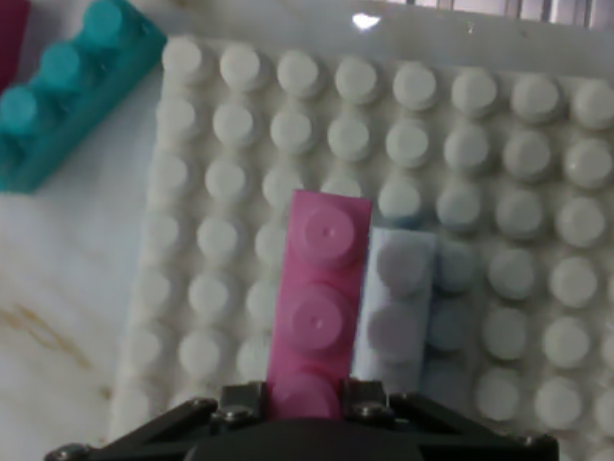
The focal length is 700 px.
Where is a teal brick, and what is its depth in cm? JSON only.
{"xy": [94, 66], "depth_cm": 37.5}
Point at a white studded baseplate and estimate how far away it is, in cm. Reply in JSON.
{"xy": [606, 195], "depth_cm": 37.0}
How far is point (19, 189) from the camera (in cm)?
40.5
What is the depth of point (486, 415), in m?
0.366
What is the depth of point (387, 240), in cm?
32.5
